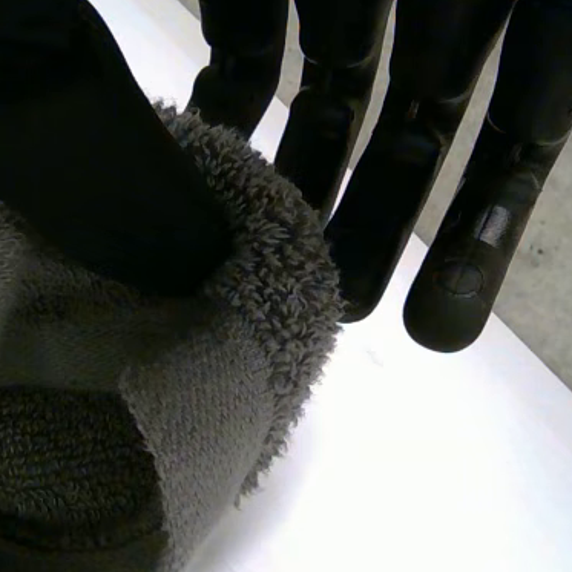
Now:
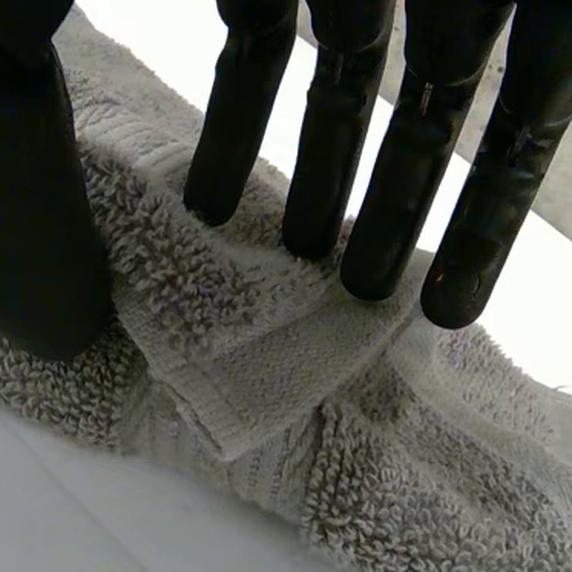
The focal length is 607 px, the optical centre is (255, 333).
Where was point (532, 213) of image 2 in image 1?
[552, 372]
